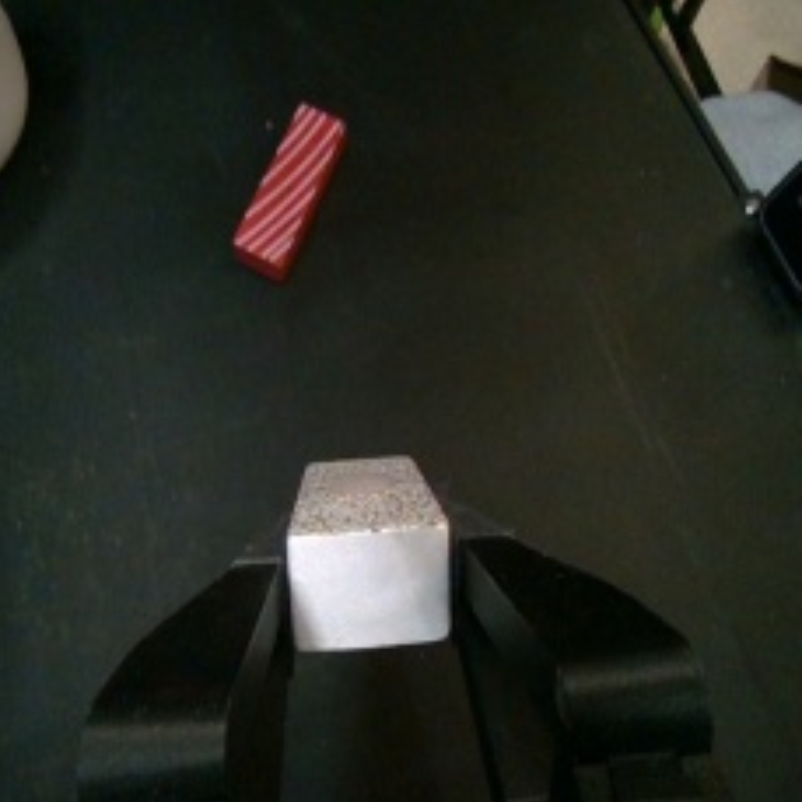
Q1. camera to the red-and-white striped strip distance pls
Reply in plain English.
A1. It's about 268 mm away.

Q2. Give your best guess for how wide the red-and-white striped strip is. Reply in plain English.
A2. Around 30 mm across.

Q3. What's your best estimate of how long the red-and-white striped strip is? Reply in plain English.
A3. 78 mm end to end.

